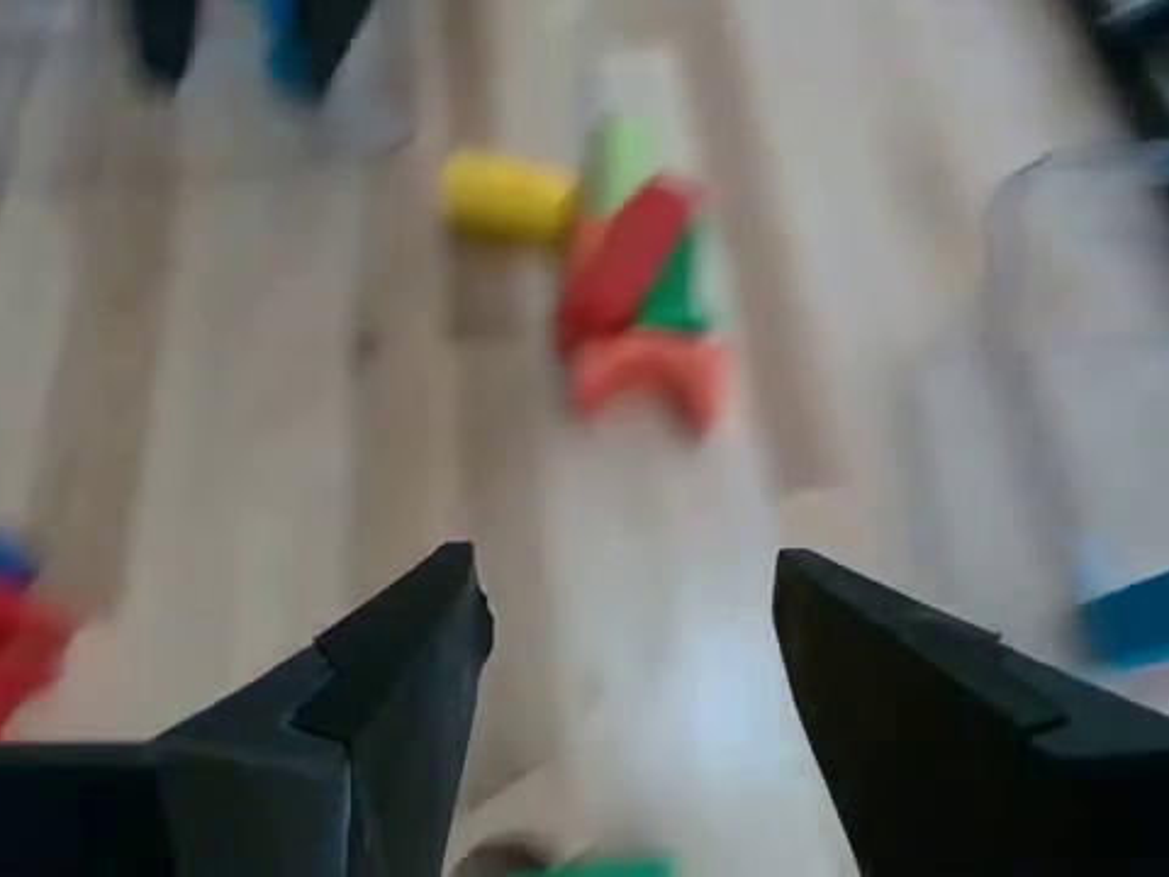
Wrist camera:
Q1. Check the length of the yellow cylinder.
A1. Approx. 0.060 meters.

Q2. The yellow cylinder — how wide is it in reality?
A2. Approx. 0.036 meters.

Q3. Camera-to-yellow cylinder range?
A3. Approx. 0.364 meters.

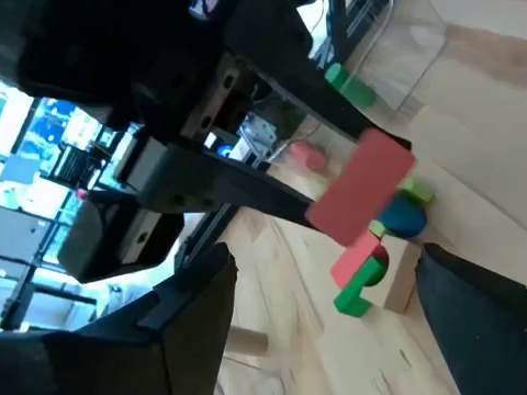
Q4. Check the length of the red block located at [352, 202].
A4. Approx. 0.029 meters.

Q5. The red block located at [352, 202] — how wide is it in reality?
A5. Approx. 0.014 meters.

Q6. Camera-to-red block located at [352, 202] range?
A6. Approx. 0.092 meters.

